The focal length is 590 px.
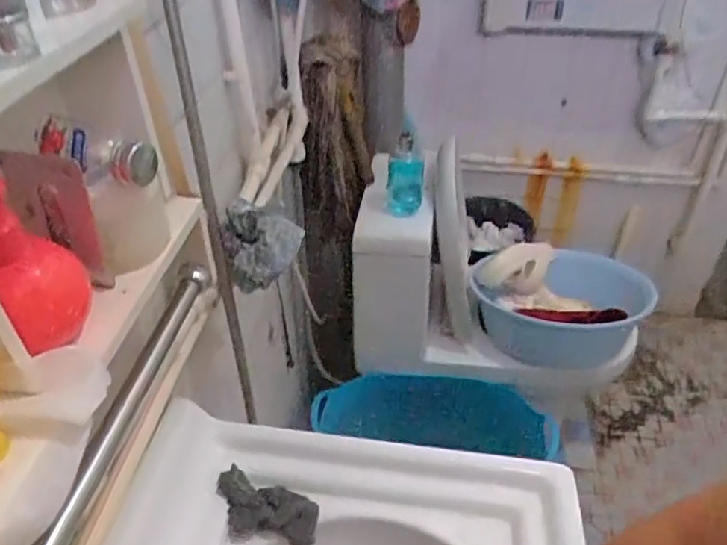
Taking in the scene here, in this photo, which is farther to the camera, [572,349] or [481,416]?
[481,416]

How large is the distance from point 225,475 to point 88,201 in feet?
1.290

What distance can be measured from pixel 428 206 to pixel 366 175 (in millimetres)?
169

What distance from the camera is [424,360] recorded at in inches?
54.29

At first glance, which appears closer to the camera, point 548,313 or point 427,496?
point 427,496

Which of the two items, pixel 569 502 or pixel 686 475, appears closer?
pixel 569 502

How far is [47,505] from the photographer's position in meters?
0.307

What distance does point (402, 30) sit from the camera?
138.6 centimetres

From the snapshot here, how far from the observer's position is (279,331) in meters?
1.273

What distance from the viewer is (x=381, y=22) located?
1315 millimetres

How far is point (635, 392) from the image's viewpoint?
1804 millimetres

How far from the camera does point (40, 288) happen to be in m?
0.354

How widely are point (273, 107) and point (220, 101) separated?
184 mm

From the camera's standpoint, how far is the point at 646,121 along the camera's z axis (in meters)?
1.607

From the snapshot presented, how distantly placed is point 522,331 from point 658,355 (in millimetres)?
882

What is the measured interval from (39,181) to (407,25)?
1125 millimetres

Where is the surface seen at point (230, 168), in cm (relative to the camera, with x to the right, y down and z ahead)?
(-20.5, -16.0, 90.8)

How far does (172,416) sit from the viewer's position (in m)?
0.678

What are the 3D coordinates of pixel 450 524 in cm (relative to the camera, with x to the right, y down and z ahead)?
(9.5, 27.4, 64.3)

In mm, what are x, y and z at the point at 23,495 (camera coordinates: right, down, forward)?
(-177, 116, 308)

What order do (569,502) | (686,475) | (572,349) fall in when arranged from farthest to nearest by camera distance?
1. (686,475)
2. (572,349)
3. (569,502)

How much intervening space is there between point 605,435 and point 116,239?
159.8cm

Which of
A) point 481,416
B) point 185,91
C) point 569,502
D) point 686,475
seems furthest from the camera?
point 686,475
